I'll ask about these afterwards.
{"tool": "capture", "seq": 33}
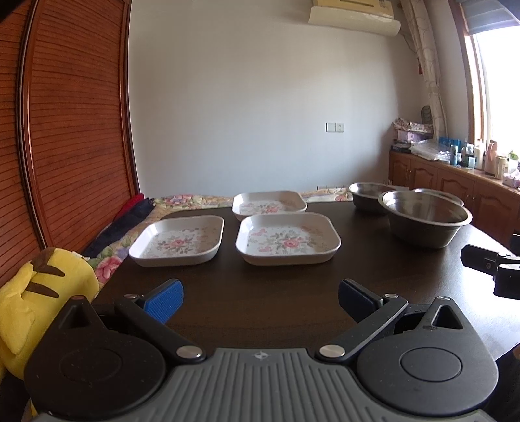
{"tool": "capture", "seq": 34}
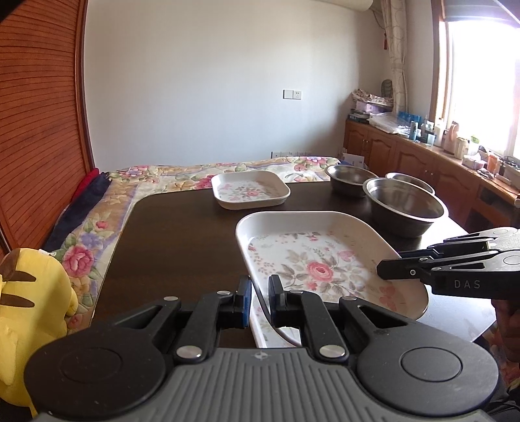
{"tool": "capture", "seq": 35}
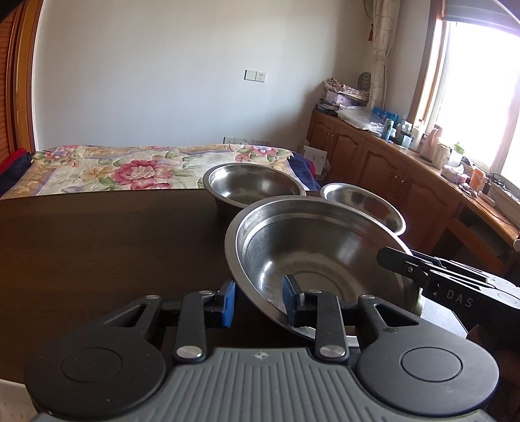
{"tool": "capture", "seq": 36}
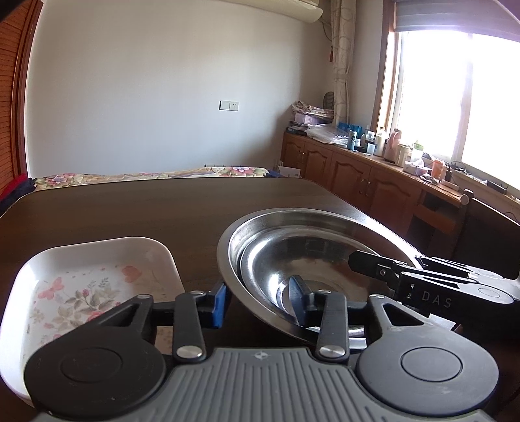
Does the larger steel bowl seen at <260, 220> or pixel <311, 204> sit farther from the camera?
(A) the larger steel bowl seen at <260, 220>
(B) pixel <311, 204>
(B)
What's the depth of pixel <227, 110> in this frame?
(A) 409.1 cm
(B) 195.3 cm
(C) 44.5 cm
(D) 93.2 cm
(B)
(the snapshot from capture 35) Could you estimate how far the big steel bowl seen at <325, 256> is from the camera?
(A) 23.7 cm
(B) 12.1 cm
(A)
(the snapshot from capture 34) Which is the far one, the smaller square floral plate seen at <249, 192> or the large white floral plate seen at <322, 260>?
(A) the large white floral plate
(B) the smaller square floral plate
(B)
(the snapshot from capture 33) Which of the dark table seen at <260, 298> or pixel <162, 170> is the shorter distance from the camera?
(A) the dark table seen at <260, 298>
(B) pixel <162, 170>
(A)
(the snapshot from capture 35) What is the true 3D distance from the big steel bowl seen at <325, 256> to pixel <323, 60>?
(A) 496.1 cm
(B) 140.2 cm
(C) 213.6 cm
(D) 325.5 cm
(C)
